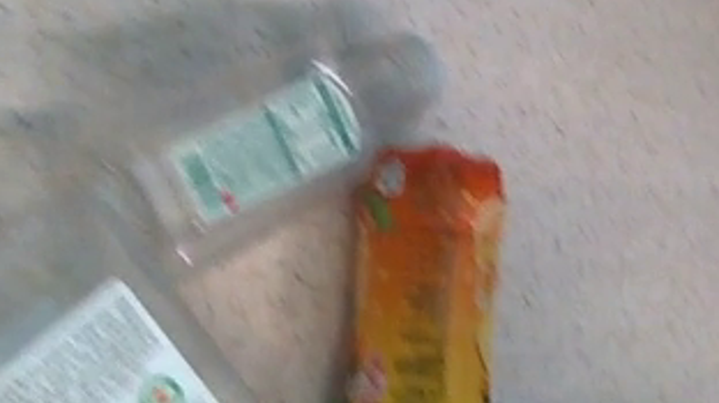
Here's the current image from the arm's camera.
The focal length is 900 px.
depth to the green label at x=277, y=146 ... 31cm
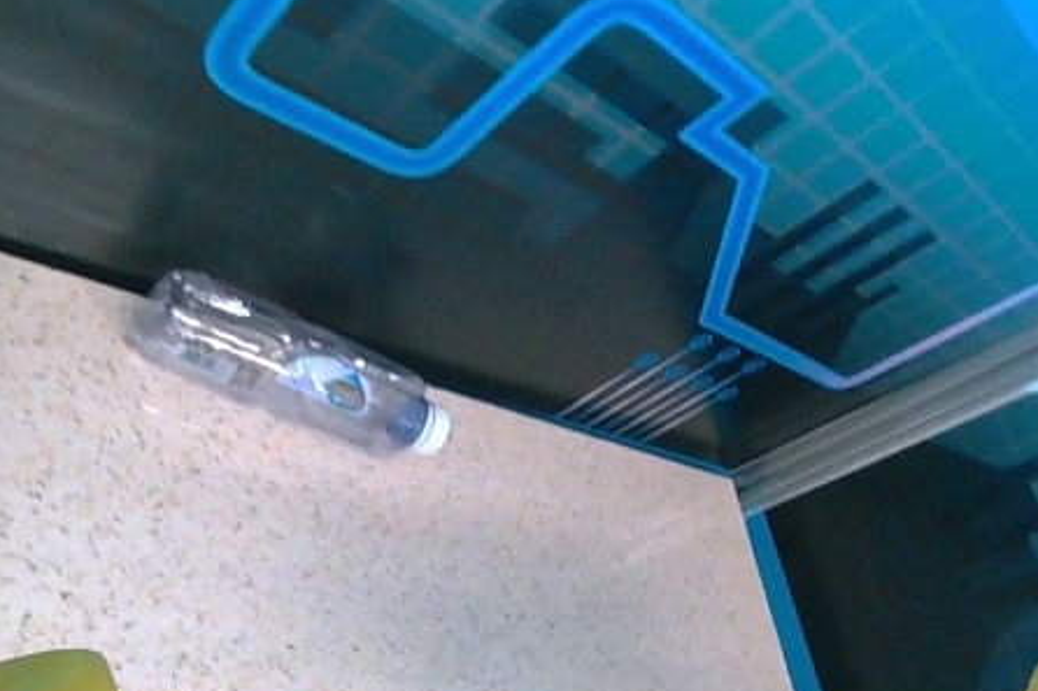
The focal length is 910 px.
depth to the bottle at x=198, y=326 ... 44cm
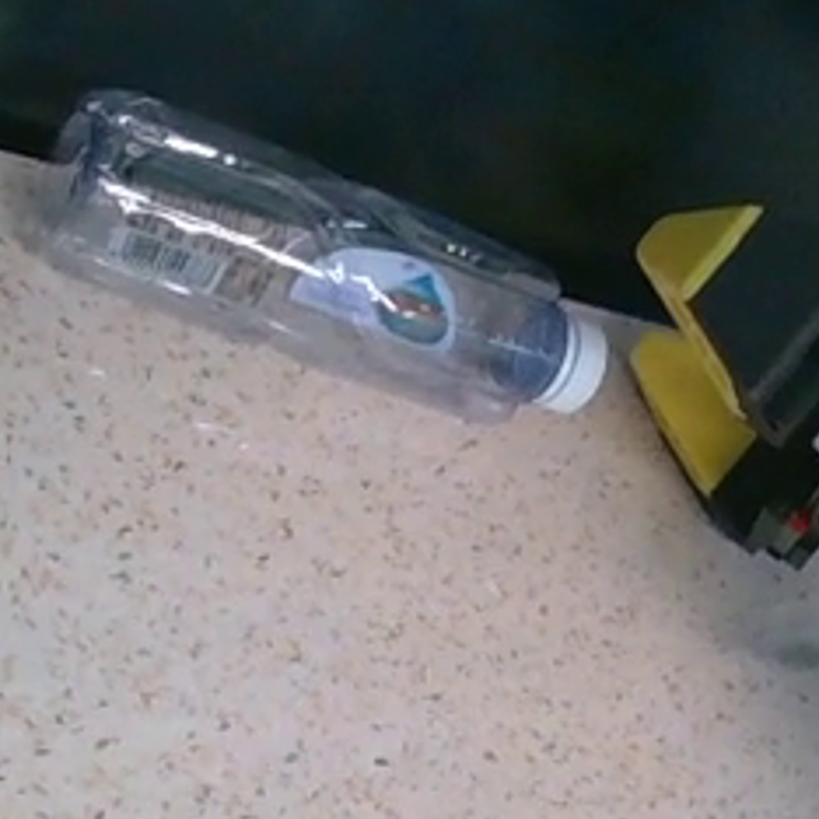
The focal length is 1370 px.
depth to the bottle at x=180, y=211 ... 36cm
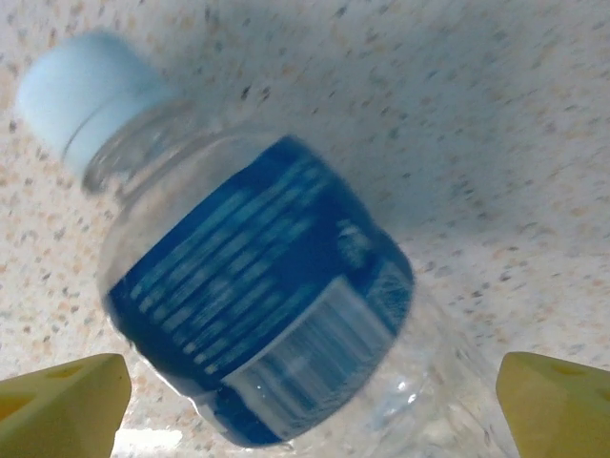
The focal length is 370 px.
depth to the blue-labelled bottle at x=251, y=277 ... 7cm
